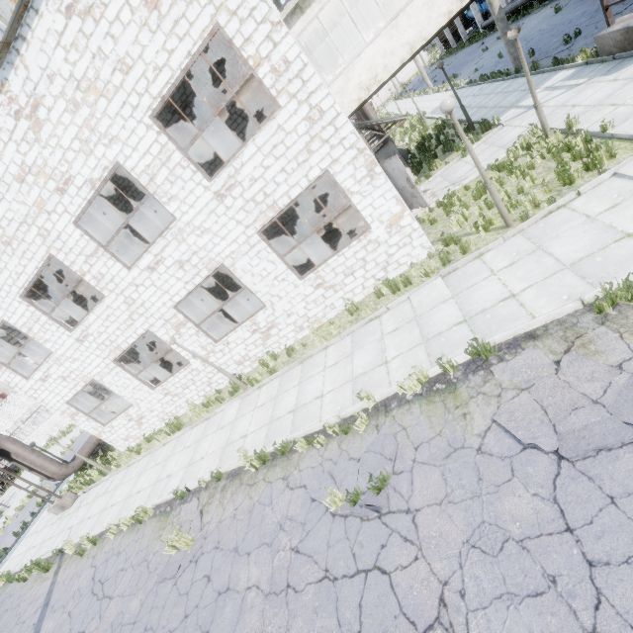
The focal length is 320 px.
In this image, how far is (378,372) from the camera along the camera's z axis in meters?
7.53

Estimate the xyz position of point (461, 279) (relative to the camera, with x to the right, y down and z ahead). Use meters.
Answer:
(3.61, -0.92, 7.88)

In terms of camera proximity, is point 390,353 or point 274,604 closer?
point 274,604

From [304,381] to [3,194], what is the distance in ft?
36.1

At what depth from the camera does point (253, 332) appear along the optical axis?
1202 centimetres

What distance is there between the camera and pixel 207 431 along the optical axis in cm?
1173

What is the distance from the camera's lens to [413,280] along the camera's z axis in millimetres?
9383

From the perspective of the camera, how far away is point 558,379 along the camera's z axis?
183 inches

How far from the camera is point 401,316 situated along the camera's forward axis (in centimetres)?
853

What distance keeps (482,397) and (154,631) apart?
26.5 feet

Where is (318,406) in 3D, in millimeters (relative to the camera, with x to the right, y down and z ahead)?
(64, 2313, 8180)

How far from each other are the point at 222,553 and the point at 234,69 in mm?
18989

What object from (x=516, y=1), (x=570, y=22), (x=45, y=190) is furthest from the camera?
(x=516, y=1)

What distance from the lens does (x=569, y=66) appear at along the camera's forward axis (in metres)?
12.8

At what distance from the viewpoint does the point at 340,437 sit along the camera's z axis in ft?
22.5

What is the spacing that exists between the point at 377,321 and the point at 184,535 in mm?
7238

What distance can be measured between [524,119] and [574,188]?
6.99 meters

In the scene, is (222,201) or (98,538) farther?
(98,538)

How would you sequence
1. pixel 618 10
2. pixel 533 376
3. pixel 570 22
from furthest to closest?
pixel 570 22, pixel 618 10, pixel 533 376

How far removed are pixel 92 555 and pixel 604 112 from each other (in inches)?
833

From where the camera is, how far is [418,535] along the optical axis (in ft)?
14.6

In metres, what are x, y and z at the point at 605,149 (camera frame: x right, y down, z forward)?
(6.55, -3.77, 7.17)

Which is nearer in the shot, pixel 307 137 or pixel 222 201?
pixel 307 137
